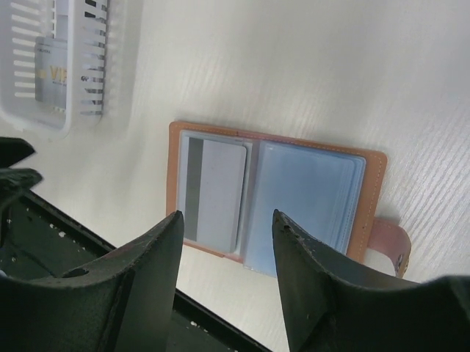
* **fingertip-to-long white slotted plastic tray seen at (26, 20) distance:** 26.6 cm
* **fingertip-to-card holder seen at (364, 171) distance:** 9.3 cm
